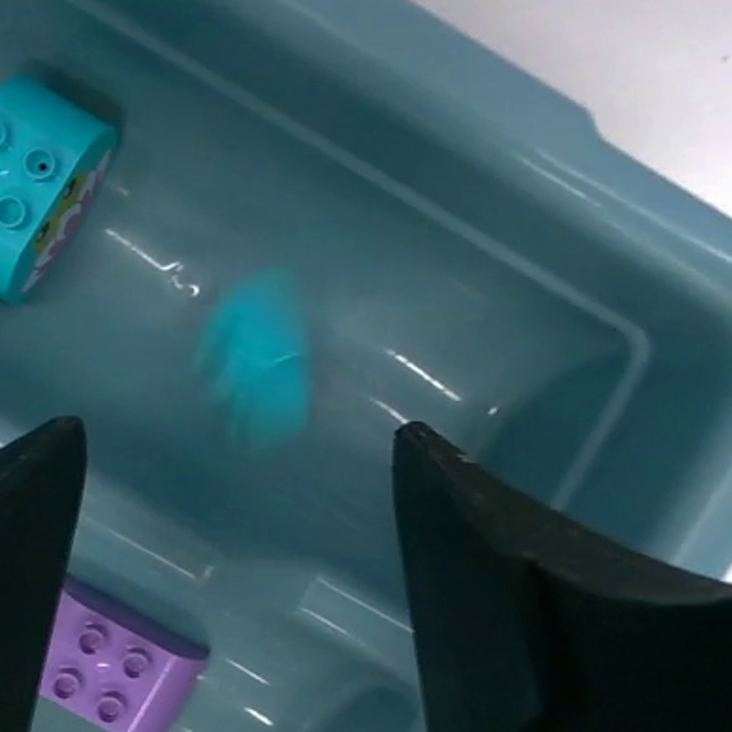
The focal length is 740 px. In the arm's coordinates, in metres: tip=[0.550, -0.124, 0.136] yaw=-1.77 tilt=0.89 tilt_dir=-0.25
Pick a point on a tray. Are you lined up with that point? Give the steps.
Tray: pixel (682, 247)
Going straight down, the gripper lands at: (224, 404)
Offset right in the picture ≈ 0.101 m
Offset up in the picture ≈ 0.042 m
Picture right, in the arm's axes = (cos(yaw), sin(yaw)) = (cos(-1.77), sin(-1.77)) = (-0.198, -0.980)
Picture up, in the arm's axes = (-sin(yaw), cos(yaw)) = (0.980, -0.198)
Move = offset right · picture right + offset up · picture up = 0.101 · (-0.198, -0.980) + 0.042 · (0.980, -0.198) = (0.021, -0.107) m
New position = tip + move = (0.550, -0.124) + (0.021, -0.107) = (0.571, -0.231) m
Length of the move = √(0.021² + (-0.107)²) = 0.109 m
Lined up (within 0.02 m)? 0.109 ≥ 0.02, so no
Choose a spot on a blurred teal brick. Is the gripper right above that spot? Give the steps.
Blurred teal brick: pixel (258, 375)
Going straight down, the gripper lands at: (224, 404)
Offset right in the picture ≈ 0.011 m
Offset up in the picture ≈ 0.010 m
Picture right, in the arm's axes = (cos(yaw), sin(yaw)) = (cos(-1.77), sin(-1.77)) = (-0.198, -0.980)
Picture up, in the arm's axes = (-sin(yaw), cos(yaw)) = (0.980, -0.198)
Move = offset right · picture right + offset up · picture up = 0.011 · (-0.198, -0.980) + 0.010 · (0.980, -0.198) = (0.008, -0.013) m
New position = tip + move = (0.550, -0.124) + (0.008, -0.013) = (0.558, -0.137) m
Length of the move = √(0.008² + (-0.013)²) = 0.015 m
Lined up (within 0.02 m)? 0.015 < 0.02, so yes
